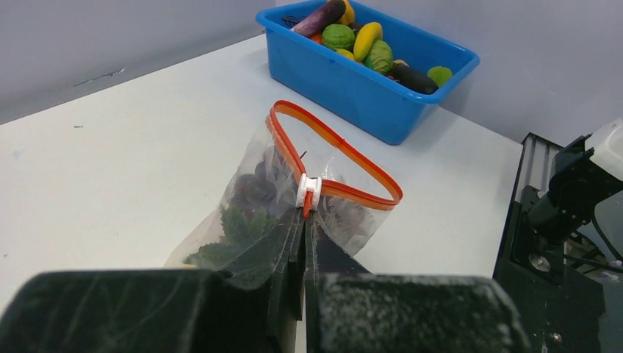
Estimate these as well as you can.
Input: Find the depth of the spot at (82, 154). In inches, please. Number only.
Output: 18.0
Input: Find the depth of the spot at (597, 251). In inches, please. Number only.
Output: 19.5
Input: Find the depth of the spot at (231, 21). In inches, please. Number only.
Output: 31.2
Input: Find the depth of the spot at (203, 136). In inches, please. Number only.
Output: 20.8
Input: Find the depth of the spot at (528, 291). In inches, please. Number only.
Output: 16.6
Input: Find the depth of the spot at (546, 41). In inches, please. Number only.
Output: 23.9
